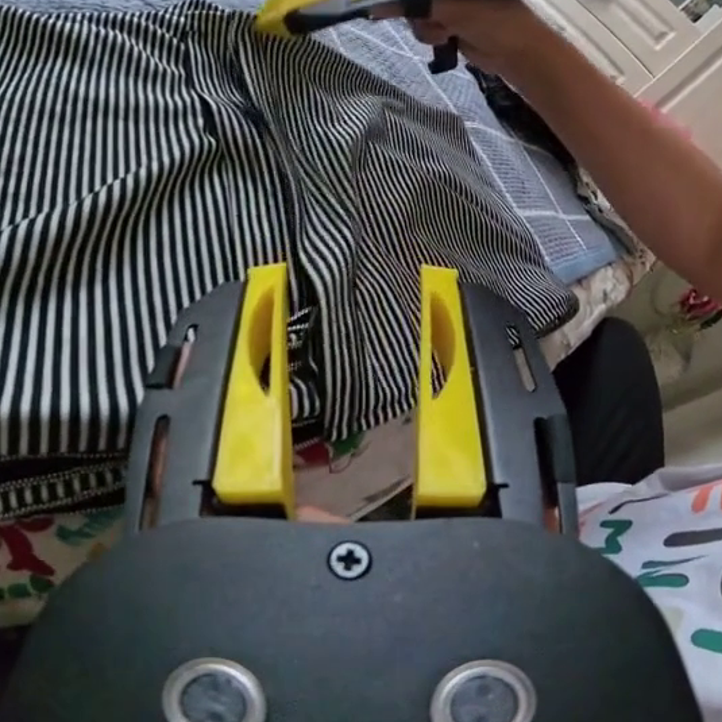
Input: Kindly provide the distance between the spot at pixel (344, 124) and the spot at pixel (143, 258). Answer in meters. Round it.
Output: 0.19m.
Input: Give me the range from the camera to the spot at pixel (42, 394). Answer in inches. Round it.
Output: 4in.
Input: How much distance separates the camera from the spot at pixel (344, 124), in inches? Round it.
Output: 10in.
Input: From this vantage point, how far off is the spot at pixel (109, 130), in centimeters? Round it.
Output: 15cm.
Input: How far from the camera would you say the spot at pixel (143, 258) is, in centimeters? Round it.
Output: 15cm.
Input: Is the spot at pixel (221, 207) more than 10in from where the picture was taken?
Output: Nope.
